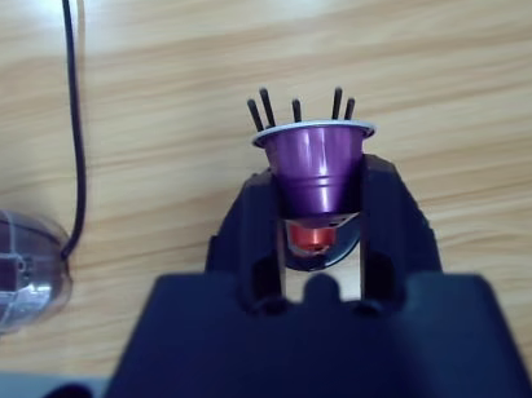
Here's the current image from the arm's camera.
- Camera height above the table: 35.9cm
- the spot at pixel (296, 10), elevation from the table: 0.0cm
